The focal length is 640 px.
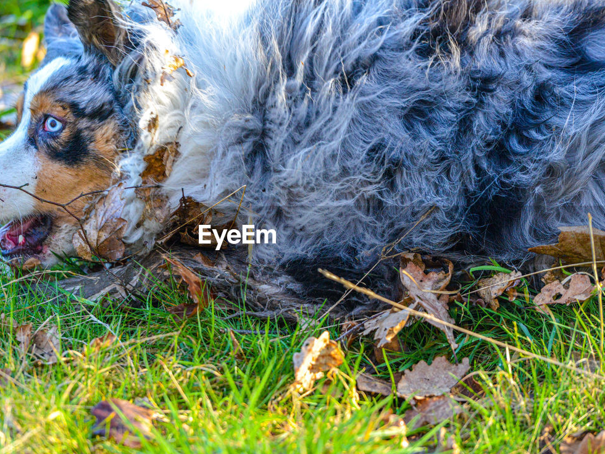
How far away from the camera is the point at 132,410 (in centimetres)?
182

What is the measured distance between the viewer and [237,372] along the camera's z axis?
6.91ft

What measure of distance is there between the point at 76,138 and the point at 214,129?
0.63 meters

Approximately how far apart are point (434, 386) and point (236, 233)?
1.10 metres

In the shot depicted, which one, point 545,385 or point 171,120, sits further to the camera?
point 171,120

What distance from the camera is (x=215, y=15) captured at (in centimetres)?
285

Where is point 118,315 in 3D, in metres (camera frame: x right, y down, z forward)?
(-0.72, 0.35, 2.48)

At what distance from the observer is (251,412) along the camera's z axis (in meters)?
1.88

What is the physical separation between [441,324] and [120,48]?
1.79m

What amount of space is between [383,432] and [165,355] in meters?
0.87

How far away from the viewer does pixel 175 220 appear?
279 centimetres

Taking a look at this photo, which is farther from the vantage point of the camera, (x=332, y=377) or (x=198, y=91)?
(x=198, y=91)

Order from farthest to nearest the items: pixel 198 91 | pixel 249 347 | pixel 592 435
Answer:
pixel 198 91 > pixel 249 347 > pixel 592 435

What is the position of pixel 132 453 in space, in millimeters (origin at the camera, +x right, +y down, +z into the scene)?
(-445, 591, 1651)

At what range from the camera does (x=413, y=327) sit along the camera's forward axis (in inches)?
92.7

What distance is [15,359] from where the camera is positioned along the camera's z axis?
7.05 feet

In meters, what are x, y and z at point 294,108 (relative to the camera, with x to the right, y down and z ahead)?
(-0.03, -0.49, 2.63)

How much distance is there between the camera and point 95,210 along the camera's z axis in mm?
2788

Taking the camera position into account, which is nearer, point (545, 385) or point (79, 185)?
point (545, 385)

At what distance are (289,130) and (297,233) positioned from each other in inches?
17.0

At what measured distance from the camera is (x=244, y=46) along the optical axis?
2.70m

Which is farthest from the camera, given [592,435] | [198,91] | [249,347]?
[198,91]

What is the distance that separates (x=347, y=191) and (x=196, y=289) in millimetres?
724
